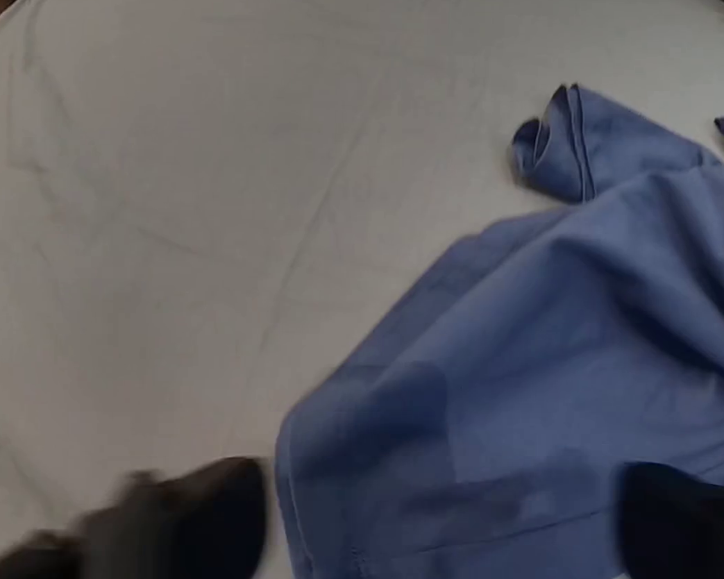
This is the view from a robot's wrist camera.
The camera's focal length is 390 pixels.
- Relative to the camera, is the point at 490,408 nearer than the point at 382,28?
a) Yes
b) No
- a
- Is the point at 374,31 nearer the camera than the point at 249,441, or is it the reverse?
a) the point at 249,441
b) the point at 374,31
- a
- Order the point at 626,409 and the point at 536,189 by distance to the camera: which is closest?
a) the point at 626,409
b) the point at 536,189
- a
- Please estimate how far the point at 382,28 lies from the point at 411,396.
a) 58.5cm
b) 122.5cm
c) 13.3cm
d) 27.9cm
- d
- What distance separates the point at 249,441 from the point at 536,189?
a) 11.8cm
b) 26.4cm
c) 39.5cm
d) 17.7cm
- d
